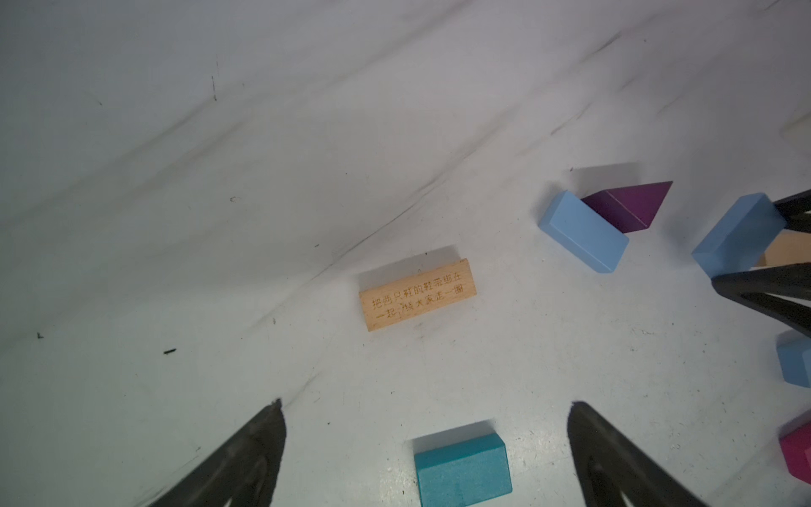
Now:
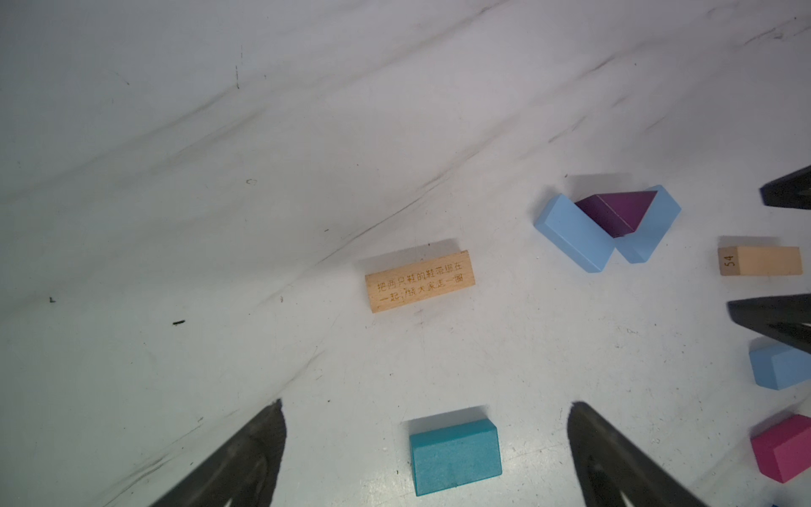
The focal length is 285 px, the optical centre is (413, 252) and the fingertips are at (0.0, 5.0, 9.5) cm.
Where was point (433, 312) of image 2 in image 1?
[433, 325]
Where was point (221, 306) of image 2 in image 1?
[213, 332]
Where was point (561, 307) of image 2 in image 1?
[570, 311]
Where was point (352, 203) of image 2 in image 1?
[342, 215]
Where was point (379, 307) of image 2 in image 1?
[375, 325]
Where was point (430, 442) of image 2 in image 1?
[435, 462]
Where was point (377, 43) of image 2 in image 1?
[361, 40]
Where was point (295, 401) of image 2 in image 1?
[293, 425]
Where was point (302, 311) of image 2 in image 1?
[296, 332]
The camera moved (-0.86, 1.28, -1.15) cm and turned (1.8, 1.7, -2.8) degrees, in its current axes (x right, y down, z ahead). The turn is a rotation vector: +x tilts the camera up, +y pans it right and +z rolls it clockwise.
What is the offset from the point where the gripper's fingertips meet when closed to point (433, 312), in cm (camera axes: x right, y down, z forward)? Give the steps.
Match in image 1: (433, 325)
Lens distortion: small
With the camera's turn undone = (433, 325) rotated by (-1.8, -1.7, 2.8) degrees = (421, 335)
Shift in y = 335 - 312 = 23 px
Pixels from centre = 335 - 252 = 83 px
Depth = (focal length * move down - pixels from centre * move ahead) / shift = (285 * 1.28 - 83 * (-1.15)) / 23 = (364.8 - (-95.45)) / 23 = 460.25 / 23 = 20.0 cm
Right of the camera: about 1.4 cm
Down from the camera: about 3.9 cm
Offset = (right, down, depth) - fingertips = (1.4, 3.9, 20.0) - (0.0, 5.0, 9.5) = (1.4, -1.1, 10.5) cm
Is that point where the fingertips would close? no
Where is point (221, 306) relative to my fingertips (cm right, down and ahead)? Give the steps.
Match in image 1: (213, 332)
Lens distortion: small
With the camera's turn undone = (213, 332) rotated by (-1.8, -1.7, 2.8) degrees = (194, 333)
Shift in x = 194 - 221 = -27 px
Pixels from centre = 194 - 413 = -219 px
Depth = (focal length * move right - pixels from centre * move ahead) / shift = (285 * (-0.86) - (-219) * (-1.15)) / (-27) = (-245.1 - 251.85) / (-27) = -496.95 / (-27) = 18.4 cm
Right of the camera: about -12.4 cm
Down from the camera: about 3.3 cm
Offset = (right, down, depth) - fingertips = (-12.4, 3.3, 18.4) - (0.0, 5.0, 9.5) = (-12.4, -1.7, 8.9) cm
Is that point where the fingertips would close? no
